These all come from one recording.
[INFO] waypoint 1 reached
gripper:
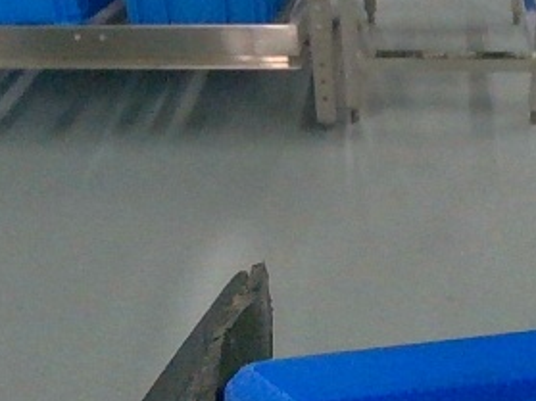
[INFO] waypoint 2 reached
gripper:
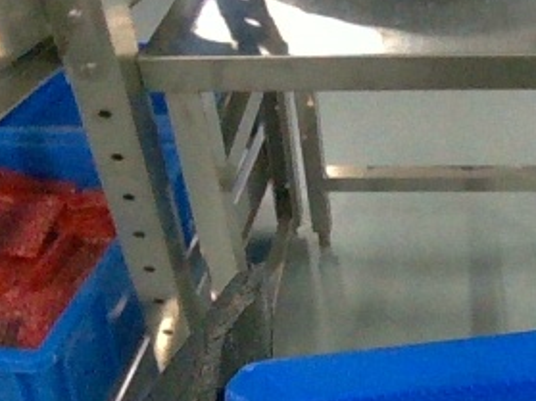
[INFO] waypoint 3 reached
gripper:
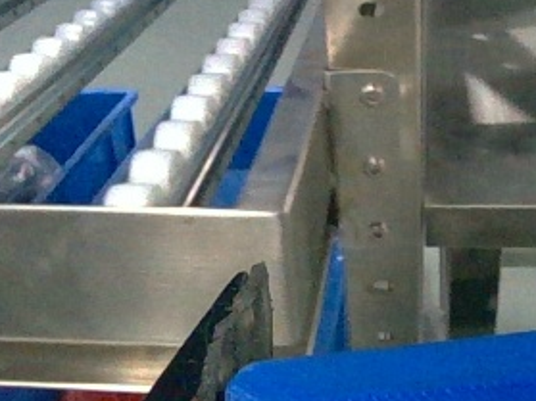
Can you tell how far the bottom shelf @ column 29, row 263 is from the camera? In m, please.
0.34 meters.
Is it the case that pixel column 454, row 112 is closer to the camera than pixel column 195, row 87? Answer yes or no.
No.
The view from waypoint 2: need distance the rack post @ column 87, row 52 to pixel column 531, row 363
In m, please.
0.66 meters.
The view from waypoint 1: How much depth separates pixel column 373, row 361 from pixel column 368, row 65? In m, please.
1.84 meters.
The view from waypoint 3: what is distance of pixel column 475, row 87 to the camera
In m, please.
0.61 meters.
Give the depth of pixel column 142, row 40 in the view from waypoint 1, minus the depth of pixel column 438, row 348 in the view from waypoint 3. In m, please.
1.69 meters.
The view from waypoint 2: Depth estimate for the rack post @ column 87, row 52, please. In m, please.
0.68 meters.
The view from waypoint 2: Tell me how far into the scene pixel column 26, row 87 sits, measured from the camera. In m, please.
0.64 meters.
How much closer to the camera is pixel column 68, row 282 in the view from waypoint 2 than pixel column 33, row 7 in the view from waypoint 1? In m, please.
0.73 meters.
